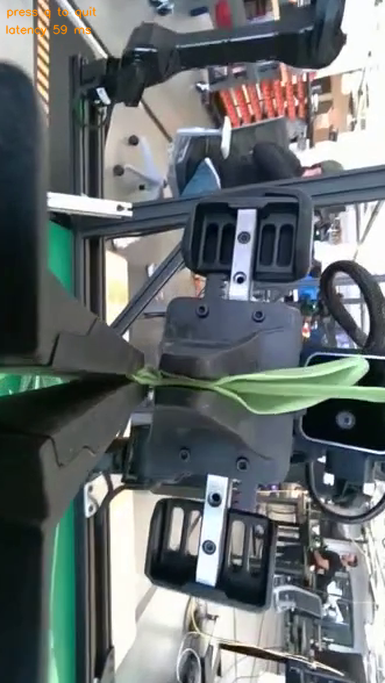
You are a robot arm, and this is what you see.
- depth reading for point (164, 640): 2.87 m
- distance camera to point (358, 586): 4.38 m
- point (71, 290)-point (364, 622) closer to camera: point (71, 290)
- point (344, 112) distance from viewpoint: 4.29 m
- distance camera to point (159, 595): 2.81 m
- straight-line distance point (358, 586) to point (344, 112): 5.45 m
